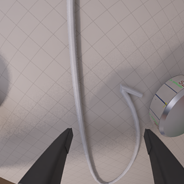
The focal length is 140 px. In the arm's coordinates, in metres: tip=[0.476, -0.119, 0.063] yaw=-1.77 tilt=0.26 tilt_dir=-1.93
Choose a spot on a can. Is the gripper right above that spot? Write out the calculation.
Can: at (178, 105)
Where the gripper would land: (101, 111)
Gap right in the image ≈ 0.080 m
Gap up in the image ≈ 0.017 m
Image right, in the arm's axes = (cos(yaw), sin(yaw)) = (cos(-1.77), sin(-1.77)) = (-0.198, -0.980)
Image up, in the arm's axes = (-sin(yaw), cos(yaw)) = (0.980, -0.198)
Move = gap right × image right + gap up × image up = 0.080 × (-0.198, -0.980) + 0.017 × (0.980, -0.198) = (0.001, -0.082) m
Target = tip + move = (0.476, -0.119) + (0.001, -0.082) = (0.477, -0.201) m
Distance to move = √(0.001² + (-0.082)²) = 0.082 m
Lined up (within 0.02 m)? 0.082 ≥ 0.02, so no
